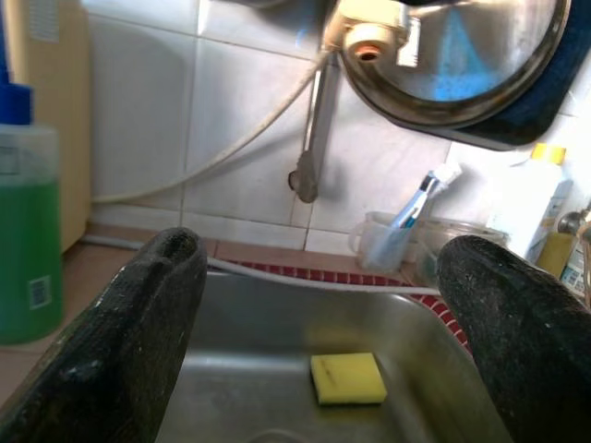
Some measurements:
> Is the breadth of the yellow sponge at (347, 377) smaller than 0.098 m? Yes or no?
yes
